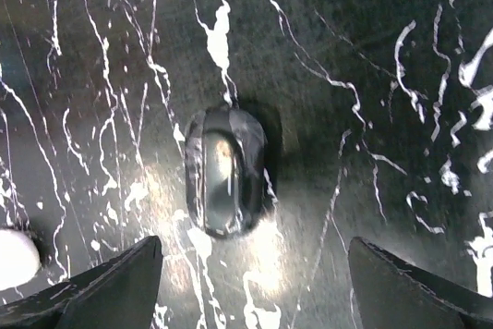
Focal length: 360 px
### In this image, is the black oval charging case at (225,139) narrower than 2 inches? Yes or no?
Yes.

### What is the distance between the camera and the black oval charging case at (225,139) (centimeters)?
About 16.2 centimeters.

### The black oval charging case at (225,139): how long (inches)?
About 2.4 inches.

